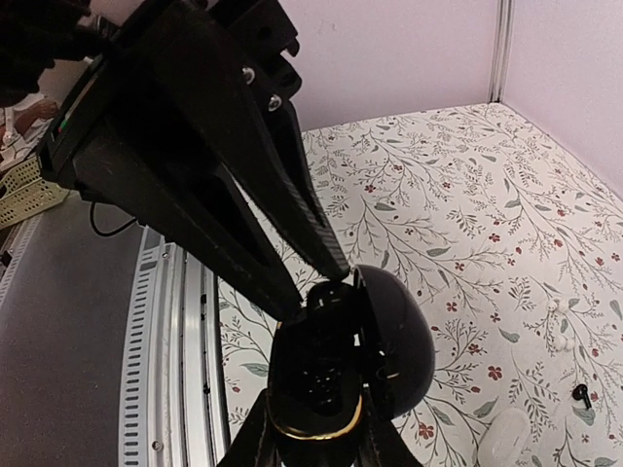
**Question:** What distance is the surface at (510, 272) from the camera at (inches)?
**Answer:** 14.6 inches

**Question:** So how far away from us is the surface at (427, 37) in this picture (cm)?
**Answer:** 63.7 centimetres

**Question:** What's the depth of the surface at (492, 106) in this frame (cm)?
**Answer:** 70.2 centimetres

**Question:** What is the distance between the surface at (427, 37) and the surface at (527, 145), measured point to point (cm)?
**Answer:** 32.7 centimetres

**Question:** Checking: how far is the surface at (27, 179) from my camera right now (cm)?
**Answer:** 72.7 centimetres

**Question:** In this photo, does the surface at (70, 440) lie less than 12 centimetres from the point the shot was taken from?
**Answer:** no

